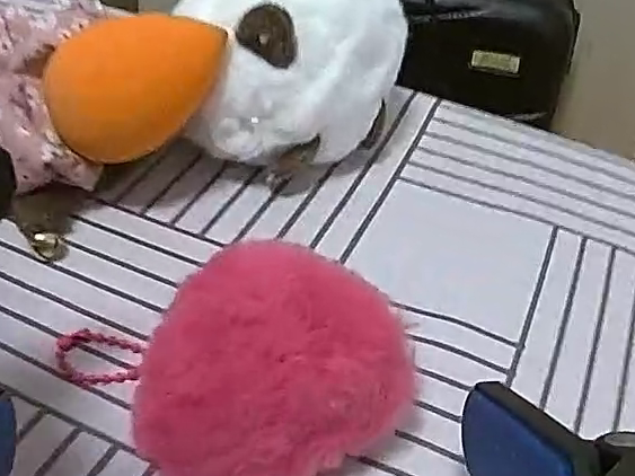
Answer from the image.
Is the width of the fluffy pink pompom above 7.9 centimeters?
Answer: no
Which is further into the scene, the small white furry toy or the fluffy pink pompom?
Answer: small white furry toy
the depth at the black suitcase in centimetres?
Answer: 77.2
